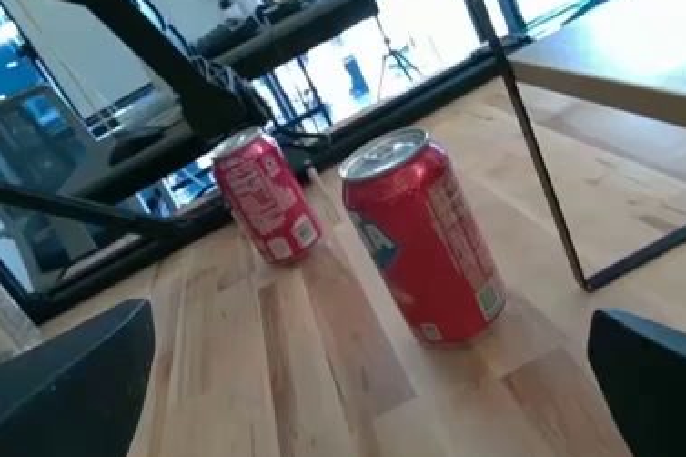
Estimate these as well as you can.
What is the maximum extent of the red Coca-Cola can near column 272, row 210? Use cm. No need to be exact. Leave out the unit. 13
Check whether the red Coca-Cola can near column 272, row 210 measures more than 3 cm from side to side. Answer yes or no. Yes.
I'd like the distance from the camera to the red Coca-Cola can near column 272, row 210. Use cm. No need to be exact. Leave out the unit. 54
